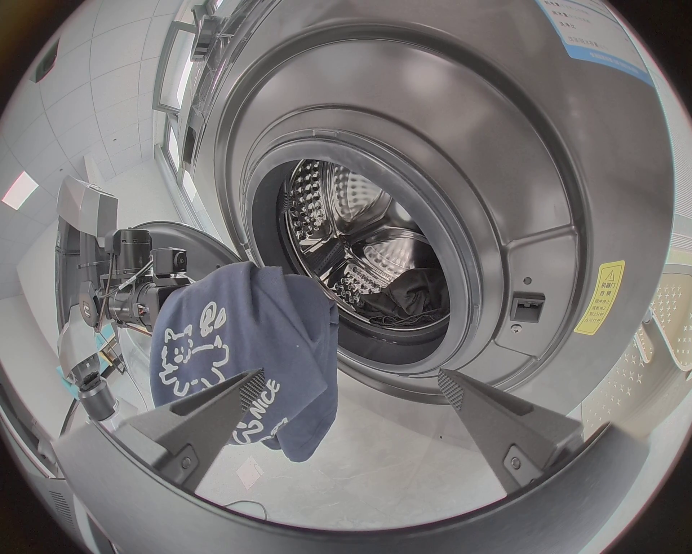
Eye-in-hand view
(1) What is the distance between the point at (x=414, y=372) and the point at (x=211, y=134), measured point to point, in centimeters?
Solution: Around 40.8 cm.
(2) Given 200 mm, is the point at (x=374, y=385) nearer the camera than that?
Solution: No.
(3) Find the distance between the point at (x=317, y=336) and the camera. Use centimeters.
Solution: Around 15.0 cm.
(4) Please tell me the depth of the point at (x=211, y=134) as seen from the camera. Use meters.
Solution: Around 0.172 m.
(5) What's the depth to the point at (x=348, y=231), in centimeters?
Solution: Around 53.5 cm.
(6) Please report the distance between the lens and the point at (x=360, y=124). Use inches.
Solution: Around 3.7 in.
